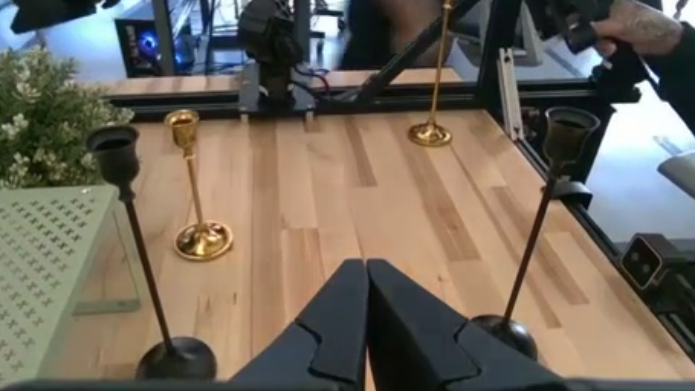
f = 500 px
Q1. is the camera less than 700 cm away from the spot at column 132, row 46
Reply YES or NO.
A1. YES

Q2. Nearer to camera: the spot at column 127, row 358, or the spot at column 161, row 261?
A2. The spot at column 127, row 358

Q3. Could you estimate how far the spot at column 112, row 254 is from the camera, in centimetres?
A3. 56.3 cm

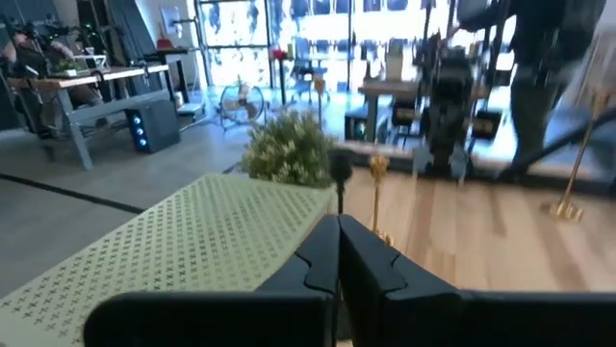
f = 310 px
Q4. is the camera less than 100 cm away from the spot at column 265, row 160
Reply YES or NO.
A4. YES

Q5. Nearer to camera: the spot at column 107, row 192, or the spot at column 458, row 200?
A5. The spot at column 458, row 200

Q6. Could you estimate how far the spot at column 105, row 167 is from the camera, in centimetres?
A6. 287.9 cm

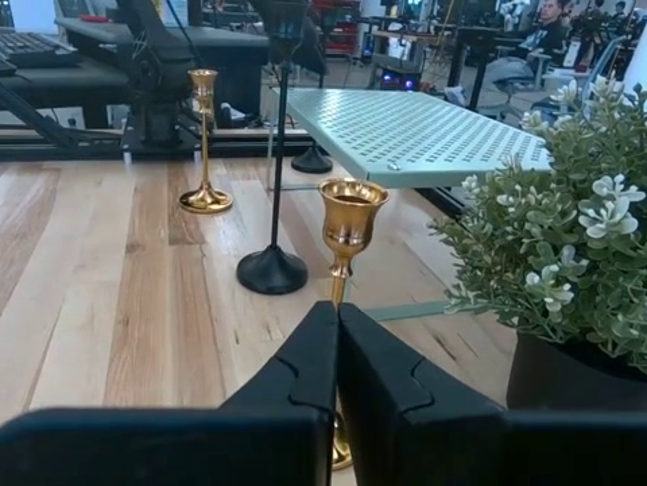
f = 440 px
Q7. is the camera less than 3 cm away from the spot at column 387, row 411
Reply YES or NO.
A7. NO

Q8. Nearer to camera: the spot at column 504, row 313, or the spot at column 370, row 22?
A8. The spot at column 504, row 313

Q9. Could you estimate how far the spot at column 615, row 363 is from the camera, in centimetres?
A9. 23.3 cm

